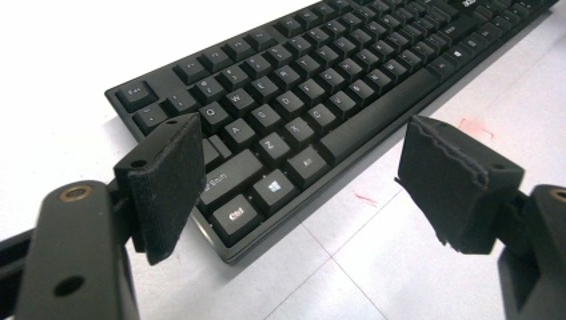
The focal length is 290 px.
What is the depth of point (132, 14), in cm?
23.9
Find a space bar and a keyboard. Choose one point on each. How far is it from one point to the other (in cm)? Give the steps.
Space bar: pixel (341, 143), depth ≈ 16.7 cm
Keyboard: pixel (303, 90), depth ≈ 18.4 cm
Difference in the image plane ≈ 4.0 cm
Depth difference = 18.4 - 16.7 = 1.7 cm
Straight-line distance = √(difference in the image plane² + depth difference²) = √(4.0² + 1.7²) = 4.3 cm
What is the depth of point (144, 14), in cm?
24.1
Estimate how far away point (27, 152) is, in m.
0.162
